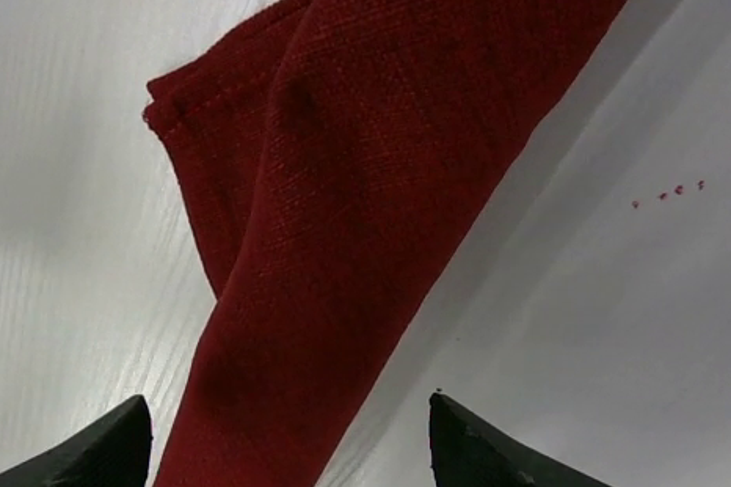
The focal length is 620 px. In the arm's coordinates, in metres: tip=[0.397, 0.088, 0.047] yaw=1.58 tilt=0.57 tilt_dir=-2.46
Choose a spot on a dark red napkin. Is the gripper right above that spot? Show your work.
Dark red napkin: at (341, 139)
Going straight down, the gripper lands at: (292, 403)
Error right in the picture ~ 0.012 m
Error up in the picture ~ 0.065 m
Picture right, in the arm's axes = (cos(yaw), sin(yaw)) = (cos(1.58), sin(1.58)) = (-0.009, 1.000)
Picture up, in the arm's axes = (-sin(yaw), cos(yaw)) = (-1.000, -0.009)
Move = error right * picture right + error up * picture up = 0.012 * (-0.009, 1.000) + 0.065 * (-1.000, -0.009) = (-0.065, 0.011) m
New position = tip + move = (0.397, 0.088) + (-0.065, 0.011) = (0.332, 0.099) m
Length of the move = sqrt((-0.065)**2 + 0.011**2) = 0.066 m
Lined up (within 0.02 m)? 0.066 >= 0.02, so no
